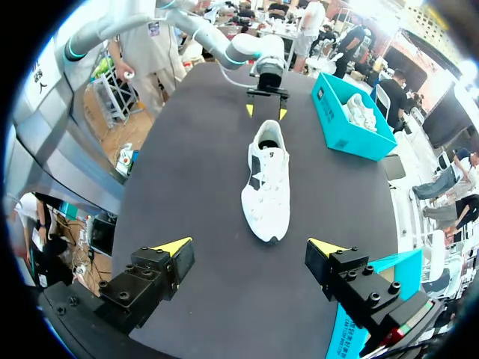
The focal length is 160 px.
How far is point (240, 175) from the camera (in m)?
0.425
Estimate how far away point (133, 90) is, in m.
1.388
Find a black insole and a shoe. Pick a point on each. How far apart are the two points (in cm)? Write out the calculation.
Black insole: at (268, 142), depth ≈ 40.8 cm
Shoe: at (265, 196), depth ≈ 33.1 cm
Gap in the image plane ≈ 13.8 cm
Depth gap = 40.8 - 33.1 = 7.7 cm
Total distance = √(gap in the image plane² + depth gap²) = √(13.8² + 7.7²) = 15.8 cm
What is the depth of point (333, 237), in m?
0.380
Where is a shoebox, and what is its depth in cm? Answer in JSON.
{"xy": [345, 136], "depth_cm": 44.2}
